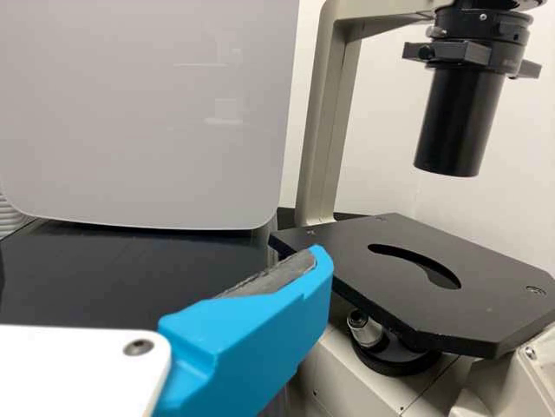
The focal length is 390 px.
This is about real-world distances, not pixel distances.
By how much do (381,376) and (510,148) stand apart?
53.6 centimetres

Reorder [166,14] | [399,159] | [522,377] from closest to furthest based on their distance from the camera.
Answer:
1. [522,377]
2. [166,14]
3. [399,159]

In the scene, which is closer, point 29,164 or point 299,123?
point 29,164

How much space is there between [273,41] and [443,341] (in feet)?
1.05

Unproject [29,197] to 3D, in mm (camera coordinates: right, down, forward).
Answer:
(-298, -12, 474)

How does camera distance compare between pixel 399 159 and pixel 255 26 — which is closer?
pixel 255 26

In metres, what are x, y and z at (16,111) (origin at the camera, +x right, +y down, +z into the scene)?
(-0.288, -0.106, 0.434)

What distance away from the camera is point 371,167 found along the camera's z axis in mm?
866

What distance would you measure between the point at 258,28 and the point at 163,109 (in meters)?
0.14

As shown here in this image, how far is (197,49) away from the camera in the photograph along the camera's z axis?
16.17 inches

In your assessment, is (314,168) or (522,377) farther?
(314,168)

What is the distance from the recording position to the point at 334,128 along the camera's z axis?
1.417ft

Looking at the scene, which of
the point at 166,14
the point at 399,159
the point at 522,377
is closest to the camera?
the point at 522,377

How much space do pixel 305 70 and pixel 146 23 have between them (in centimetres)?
48.1

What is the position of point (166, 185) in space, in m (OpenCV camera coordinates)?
(-0.133, -0.027, 0.468)

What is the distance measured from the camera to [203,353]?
6.8cm

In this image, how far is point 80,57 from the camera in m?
0.41

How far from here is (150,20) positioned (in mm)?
401

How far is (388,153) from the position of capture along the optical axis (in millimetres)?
846

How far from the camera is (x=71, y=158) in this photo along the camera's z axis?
456 mm

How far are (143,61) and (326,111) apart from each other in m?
0.20

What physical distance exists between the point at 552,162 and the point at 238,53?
0.54 metres

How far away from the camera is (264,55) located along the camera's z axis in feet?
1.35
